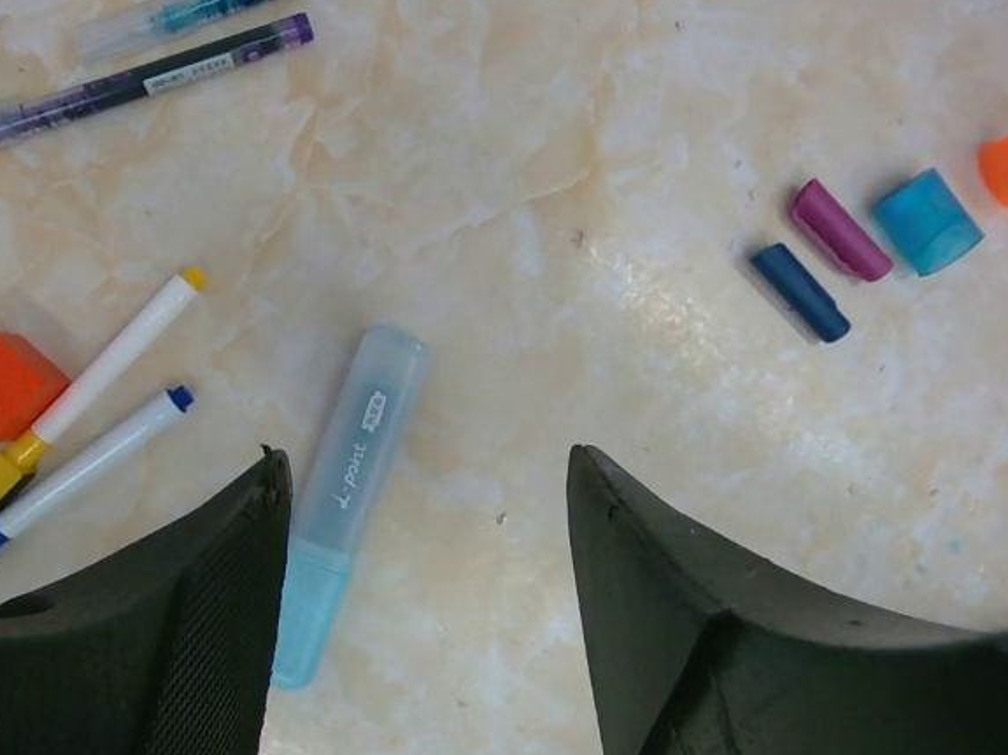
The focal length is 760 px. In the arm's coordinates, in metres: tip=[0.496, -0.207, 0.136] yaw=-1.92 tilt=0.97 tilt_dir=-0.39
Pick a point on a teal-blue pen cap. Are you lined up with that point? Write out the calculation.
Teal-blue pen cap: at (316, 578)
Going straight down, the gripper lands at: (417, 455)
Gap right in the picture ≈ -0.032 m
Gap up in the picture ≈ -0.038 m
Picture right, in the arm's axes = (cos(yaw), sin(yaw)) = (cos(-1.92), sin(-1.92)) = (-0.342, -0.940)
Picture up, in the arm's axes = (-sin(yaw), cos(yaw)) = (0.940, -0.342)
Move = gap right × picture right + gap up × picture up = -0.032 × (-0.342, -0.940) + (-0.038) × (0.940, -0.342) = (-0.025, 0.043) m
New position = tip + move = (0.496, -0.207) + (-0.025, 0.043) = (0.471, -0.164) m
Length of the move = √((-0.025)² + 0.043²) = 0.050 m
Lined up (within 0.02 m)? 0.050 ≥ 0.02, so no
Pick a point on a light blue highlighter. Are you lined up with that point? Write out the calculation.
Light blue highlighter: at (369, 421)
Going straight down, the gripper lands at: (417, 455)
Gap right in the picture ≈ -0.016 m
Gap up in the picture ≈ 0.011 m
Picture right, in the arm's axes = (cos(yaw), sin(yaw)) = (cos(-1.92), sin(-1.92)) = (-0.342, -0.940)
Picture up, in the arm's axes = (-sin(yaw), cos(yaw)) = (0.940, -0.342)
Move = gap right × picture right + gap up × picture up = -0.016 × (-0.342, -0.940) + 0.011 × (0.940, -0.342) = (0.016, 0.011) m
New position = tip + move = (0.496, -0.207) + (0.016, 0.011) = (0.512, -0.196) m
Length of the move = √(0.016² + 0.011²) = 0.019 m
Lined up (within 0.02 m)? 0.019 < 0.02, so yes
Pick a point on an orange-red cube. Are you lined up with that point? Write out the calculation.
Orange-red cube: at (2, 384)
Going straight down, the gripper lands at: (417, 455)
Gap right in the picture ≈ -0.124 m
Gap up in the picture ≈ 0.021 m
Picture right, in the arm's axes = (cos(yaw), sin(yaw)) = (cos(-1.92), sin(-1.92)) = (-0.342, -0.940)
Picture up, in the arm's axes = (-sin(yaw), cos(yaw)) = (0.940, -0.342)
Move = gap right × picture right + gap up × picture up = -0.124 × (-0.342, -0.940) + 0.021 × (0.940, -0.342) = (0.062, 0.109) m
New position = tip + move = (0.496, -0.207) + (0.062, 0.109) = (0.558, -0.098) m
Length of the move = √(0.062² + 0.109²) = 0.125 m
Lined up (within 0.02 m)? 0.125 ≥ 0.02, so no
